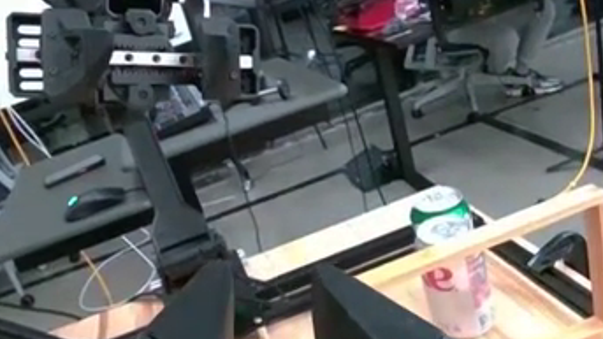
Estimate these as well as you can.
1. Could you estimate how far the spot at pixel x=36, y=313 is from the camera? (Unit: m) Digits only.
2.588
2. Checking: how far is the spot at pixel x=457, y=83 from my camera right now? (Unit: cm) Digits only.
365.9
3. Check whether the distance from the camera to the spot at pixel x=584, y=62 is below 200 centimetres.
Nope
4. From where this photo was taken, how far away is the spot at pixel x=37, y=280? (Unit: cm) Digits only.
293.8
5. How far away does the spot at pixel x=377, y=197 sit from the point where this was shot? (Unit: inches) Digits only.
109.4
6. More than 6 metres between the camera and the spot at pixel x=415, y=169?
Nope
